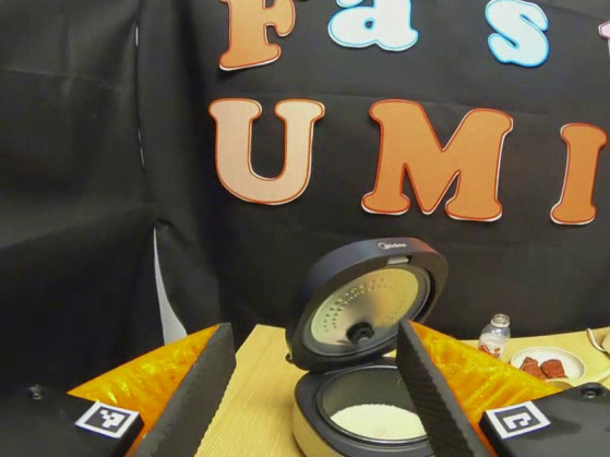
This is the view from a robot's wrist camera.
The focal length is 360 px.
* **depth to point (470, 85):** 0.731 m
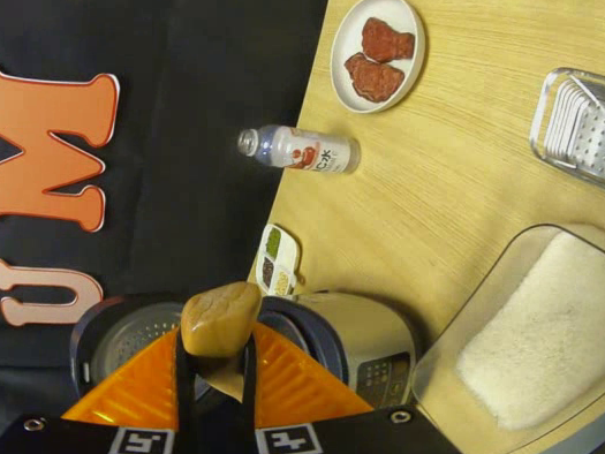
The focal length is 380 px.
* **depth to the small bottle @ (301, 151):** 0.514 m
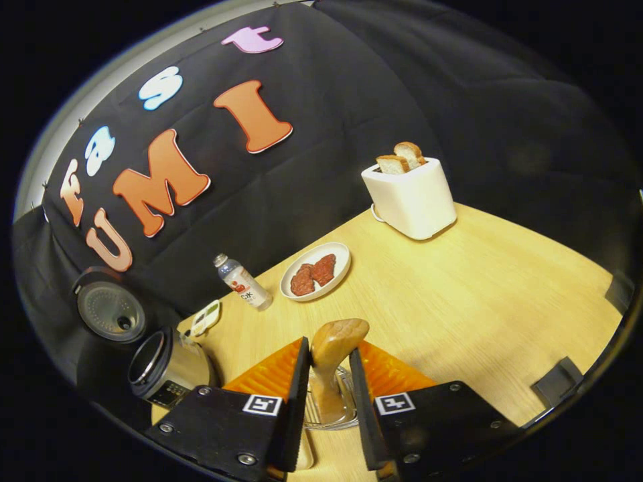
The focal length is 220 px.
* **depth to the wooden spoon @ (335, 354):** 0.115 m
